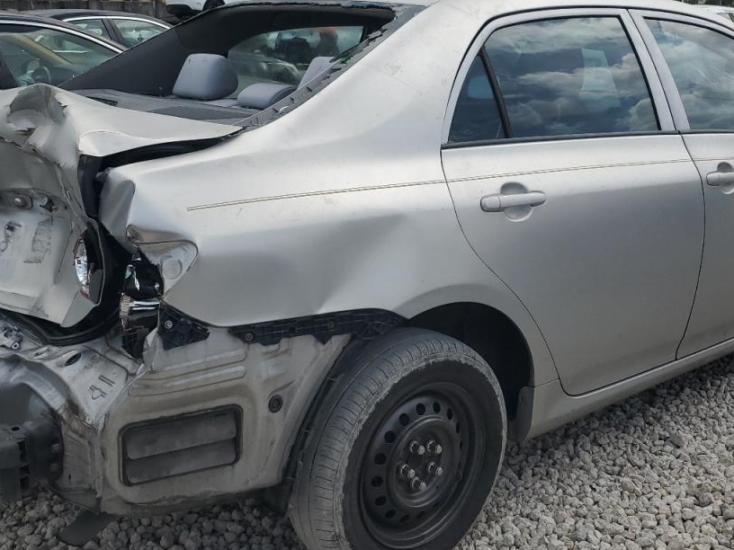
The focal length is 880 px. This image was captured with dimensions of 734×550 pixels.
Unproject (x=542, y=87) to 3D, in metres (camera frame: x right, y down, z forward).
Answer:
(0.59, -0.63, 2.90)

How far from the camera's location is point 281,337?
2.19m

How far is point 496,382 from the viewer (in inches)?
105

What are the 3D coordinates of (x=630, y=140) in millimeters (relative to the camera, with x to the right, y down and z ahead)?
(928, -474, 3049)

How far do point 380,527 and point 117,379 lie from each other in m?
0.92

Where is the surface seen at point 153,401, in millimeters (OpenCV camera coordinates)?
(-494, 293, 2077)

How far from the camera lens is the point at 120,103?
312 cm

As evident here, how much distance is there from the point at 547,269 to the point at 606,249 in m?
0.29

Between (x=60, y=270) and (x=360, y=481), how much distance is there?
97 centimetres

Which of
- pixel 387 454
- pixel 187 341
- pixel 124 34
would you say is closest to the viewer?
pixel 187 341

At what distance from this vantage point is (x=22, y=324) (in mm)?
2402

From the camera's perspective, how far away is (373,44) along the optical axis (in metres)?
2.61

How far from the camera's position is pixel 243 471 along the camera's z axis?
2.26 metres

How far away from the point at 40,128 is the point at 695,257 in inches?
88.5

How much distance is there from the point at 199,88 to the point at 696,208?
6.15 feet

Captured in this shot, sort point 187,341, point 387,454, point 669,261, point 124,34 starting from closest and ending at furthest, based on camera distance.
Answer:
point 187,341 < point 387,454 < point 669,261 < point 124,34

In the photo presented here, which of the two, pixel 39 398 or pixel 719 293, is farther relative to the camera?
pixel 719 293

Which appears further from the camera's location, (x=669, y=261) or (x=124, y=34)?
(x=124, y=34)

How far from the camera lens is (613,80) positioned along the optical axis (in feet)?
10.3

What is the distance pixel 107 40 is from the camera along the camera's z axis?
6503mm

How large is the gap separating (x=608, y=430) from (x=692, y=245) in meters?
0.91

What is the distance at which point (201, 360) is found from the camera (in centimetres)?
210

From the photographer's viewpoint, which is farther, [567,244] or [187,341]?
[567,244]
